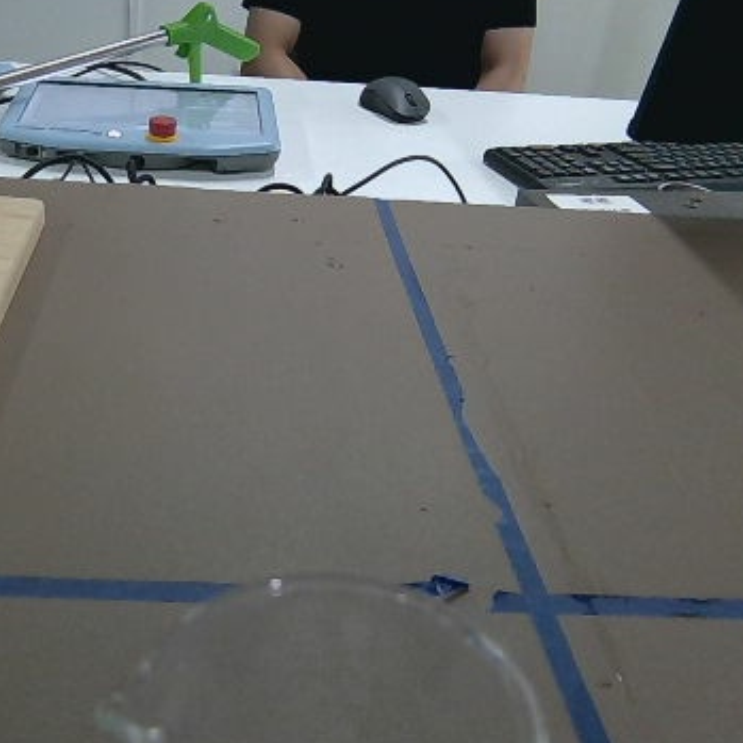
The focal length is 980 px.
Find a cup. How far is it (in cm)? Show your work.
Location: (326, 697)
Opposite edges: (111, 698), (533, 698)
Span in the image = 533 - 111 = 422 px
Real span ≈ 13.9 cm
Distance = focal length · real span / span in the image = 980 · 13.9 / 422 = 32.3 cm
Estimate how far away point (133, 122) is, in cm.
105.3
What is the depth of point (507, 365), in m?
0.524
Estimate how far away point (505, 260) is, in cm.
64.1
